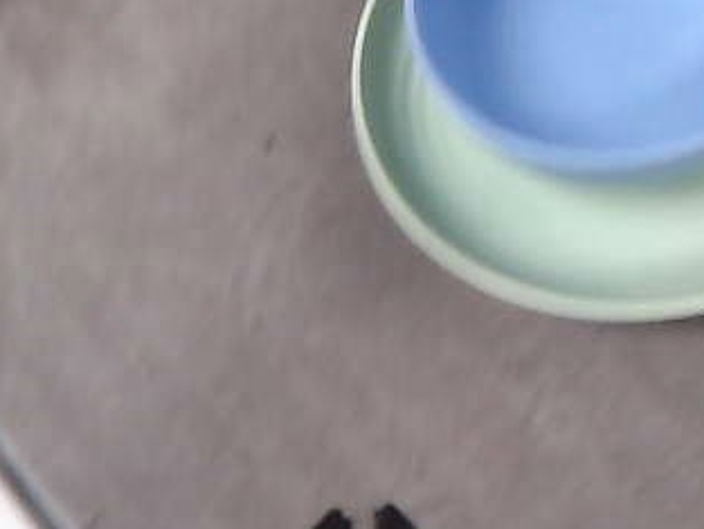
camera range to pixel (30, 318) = 39.9 centimetres
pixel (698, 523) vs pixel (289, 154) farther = Pixel (289, 154)
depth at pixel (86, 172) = 42.0 centimetres
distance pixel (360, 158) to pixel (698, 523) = 17.7 centimetres
